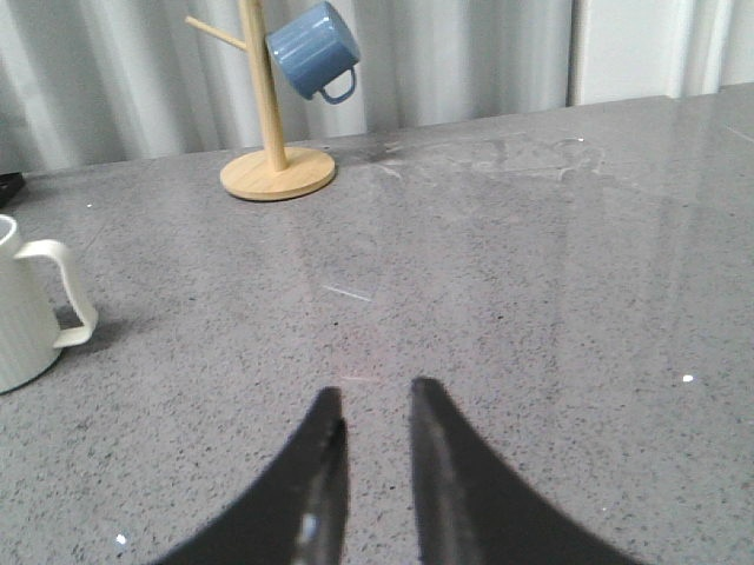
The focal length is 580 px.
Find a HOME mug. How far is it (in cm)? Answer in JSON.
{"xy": [315, 47], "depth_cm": 54.3}
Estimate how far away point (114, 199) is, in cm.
64.2
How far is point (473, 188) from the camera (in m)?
0.574
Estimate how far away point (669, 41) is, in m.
0.738
